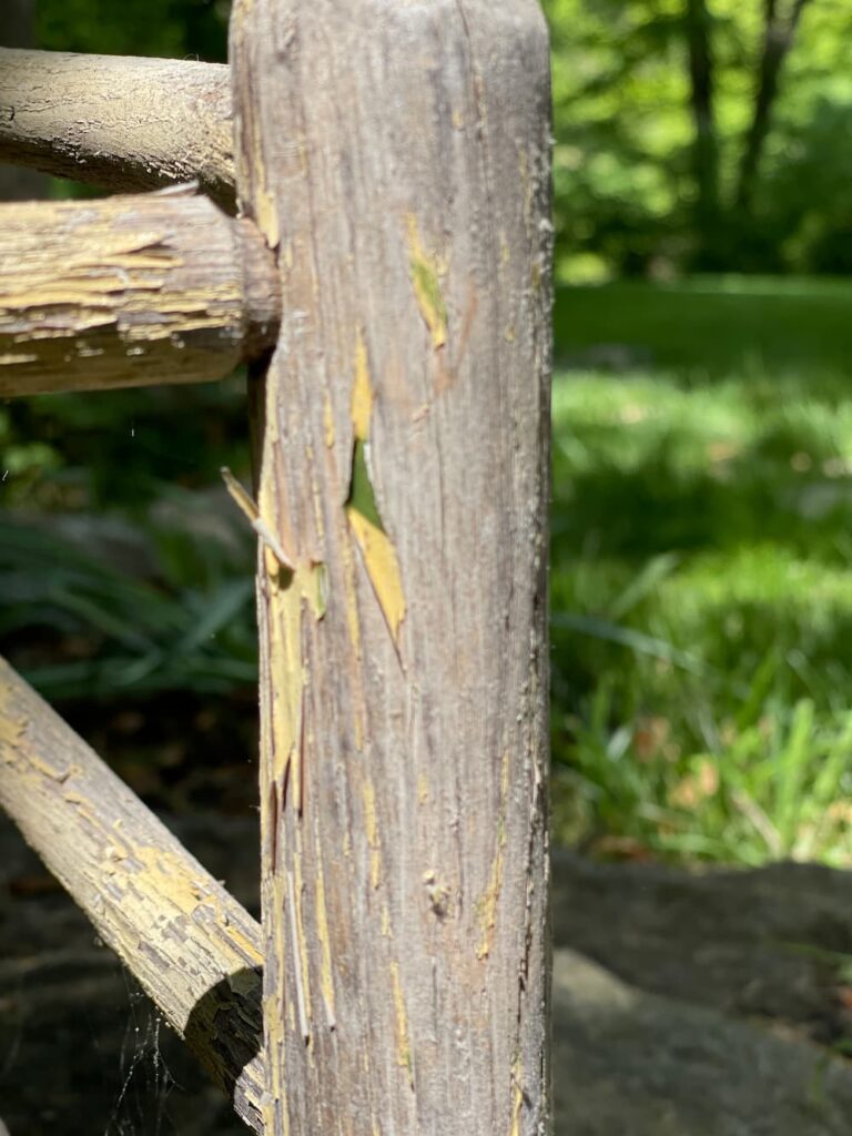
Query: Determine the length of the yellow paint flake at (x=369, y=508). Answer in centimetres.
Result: 9.5
